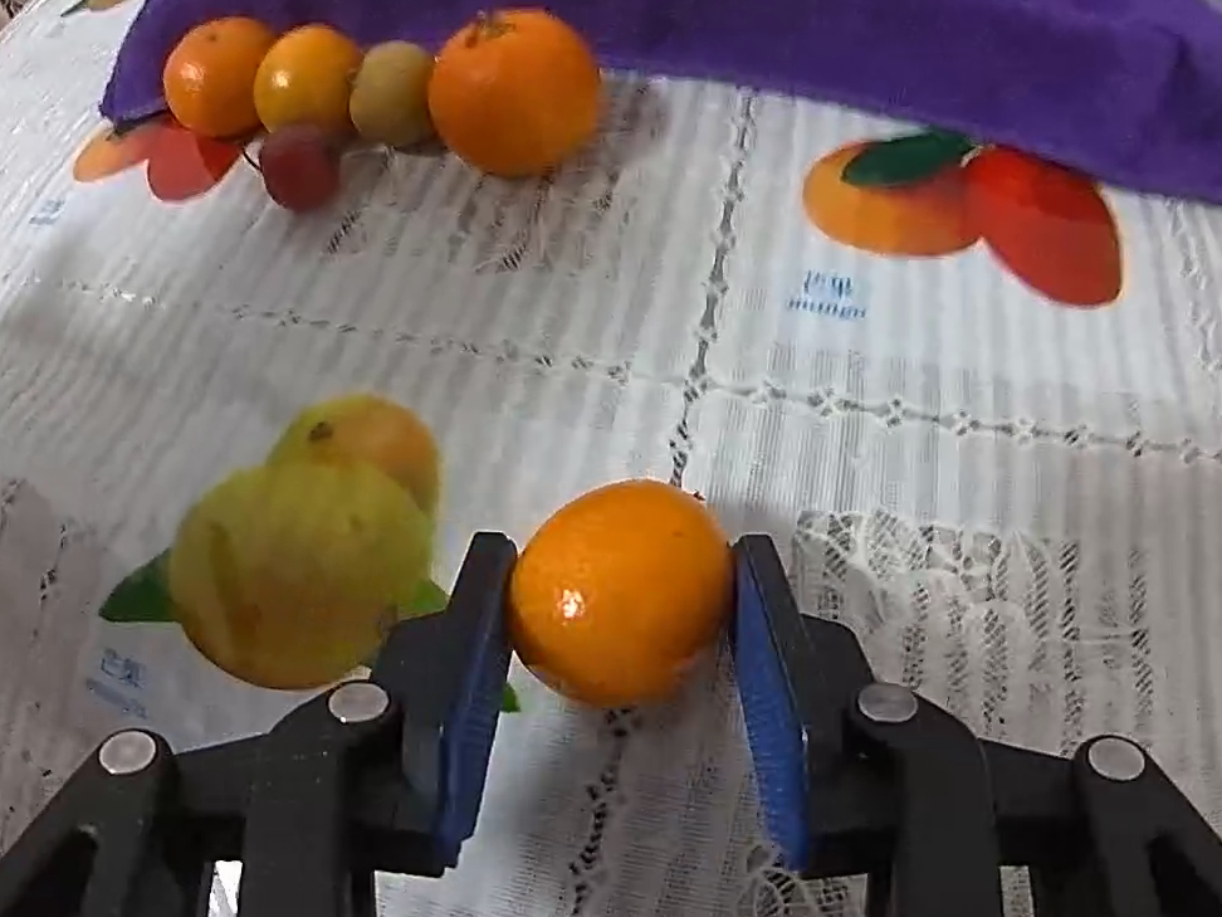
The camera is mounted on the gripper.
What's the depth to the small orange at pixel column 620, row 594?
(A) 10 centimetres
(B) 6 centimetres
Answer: (A) 10 centimetres
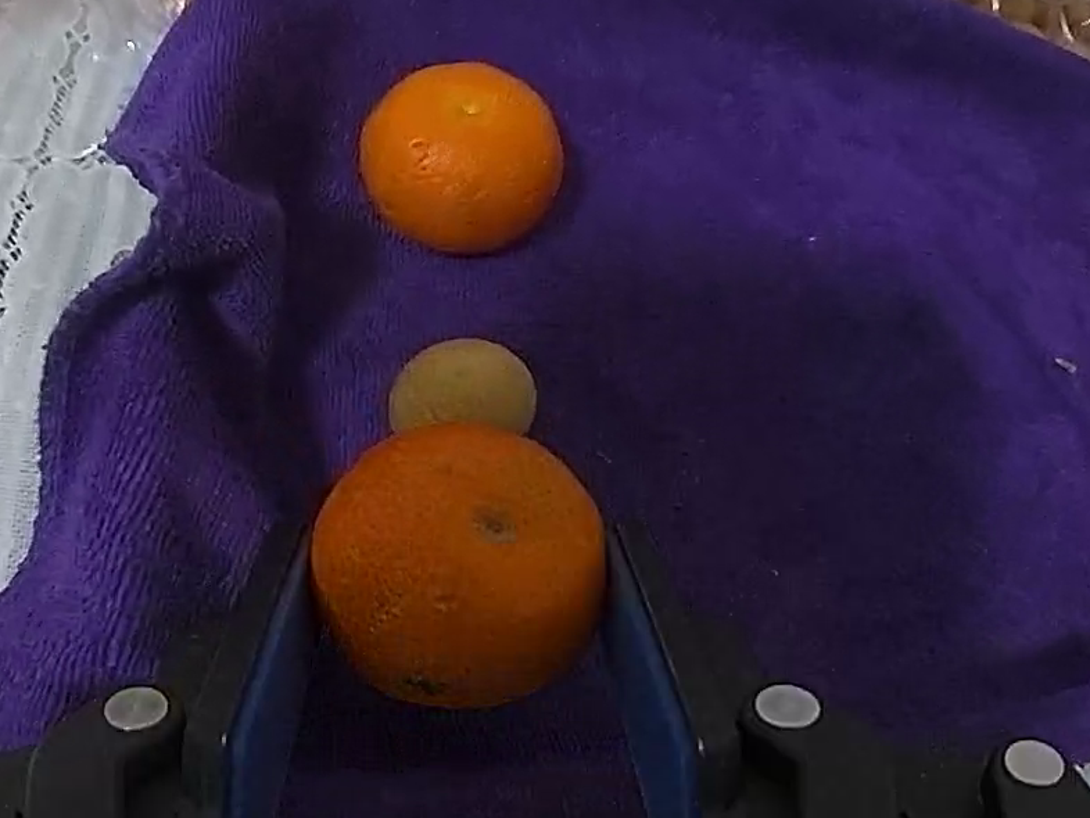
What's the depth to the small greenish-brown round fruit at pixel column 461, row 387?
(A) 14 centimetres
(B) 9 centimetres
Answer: (A) 14 centimetres
